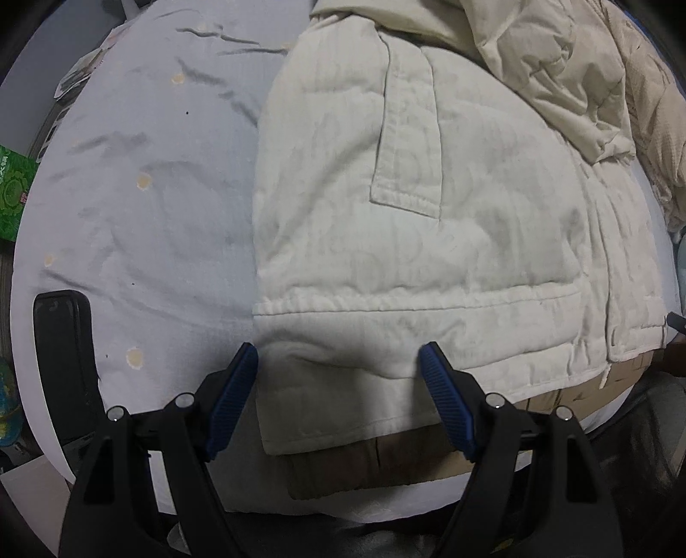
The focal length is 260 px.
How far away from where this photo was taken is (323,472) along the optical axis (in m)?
0.113

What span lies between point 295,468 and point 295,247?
117mm

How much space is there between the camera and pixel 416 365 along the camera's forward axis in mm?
122

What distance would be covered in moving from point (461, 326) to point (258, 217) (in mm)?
119

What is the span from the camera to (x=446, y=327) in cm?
12.6

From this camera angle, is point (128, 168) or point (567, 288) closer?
point (128, 168)

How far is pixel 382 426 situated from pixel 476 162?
15.8 cm

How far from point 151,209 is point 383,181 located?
0.130 metres

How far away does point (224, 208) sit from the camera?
123mm

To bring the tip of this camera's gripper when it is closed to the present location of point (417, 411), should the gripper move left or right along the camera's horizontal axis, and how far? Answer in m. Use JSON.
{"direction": "right", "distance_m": 0.039}

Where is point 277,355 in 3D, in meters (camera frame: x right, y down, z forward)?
(-0.030, 0.035, 0.118)

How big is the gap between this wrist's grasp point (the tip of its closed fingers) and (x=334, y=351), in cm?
1.4

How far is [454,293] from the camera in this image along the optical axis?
0.131m

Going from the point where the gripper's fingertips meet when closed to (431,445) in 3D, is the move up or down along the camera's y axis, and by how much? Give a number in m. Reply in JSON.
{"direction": "down", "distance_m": 0.055}

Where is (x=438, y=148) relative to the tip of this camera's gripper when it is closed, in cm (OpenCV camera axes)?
(5.7, -11.2, 0.2)

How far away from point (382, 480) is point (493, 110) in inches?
9.67

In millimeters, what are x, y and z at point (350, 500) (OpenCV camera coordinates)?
(7, 146, 131)

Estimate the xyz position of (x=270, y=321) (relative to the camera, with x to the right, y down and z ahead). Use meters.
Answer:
(-0.033, 0.019, 0.118)

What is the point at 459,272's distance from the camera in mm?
130

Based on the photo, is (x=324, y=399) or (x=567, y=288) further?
(x=567, y=288)

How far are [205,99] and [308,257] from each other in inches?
5.38

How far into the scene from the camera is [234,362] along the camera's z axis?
97mm

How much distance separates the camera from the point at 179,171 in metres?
0.121

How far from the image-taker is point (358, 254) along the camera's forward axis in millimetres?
122
